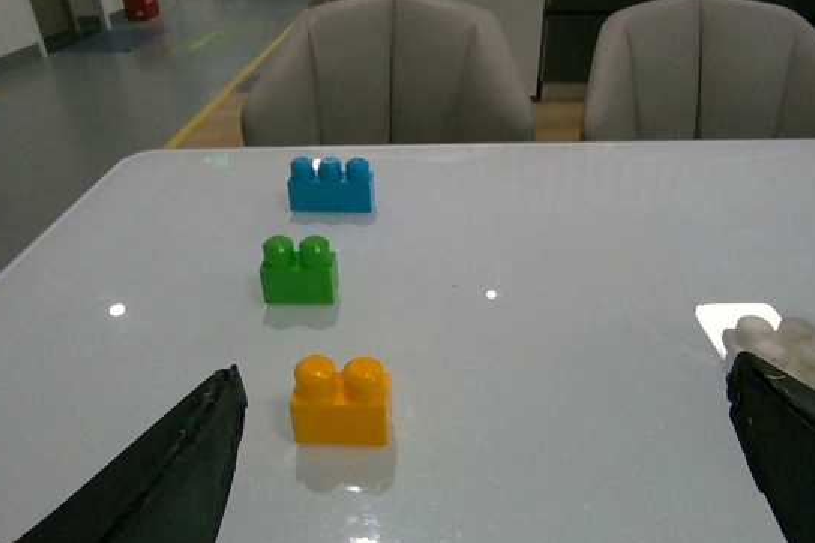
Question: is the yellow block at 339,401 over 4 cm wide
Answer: yep

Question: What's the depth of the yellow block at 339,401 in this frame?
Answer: 38.6 cm

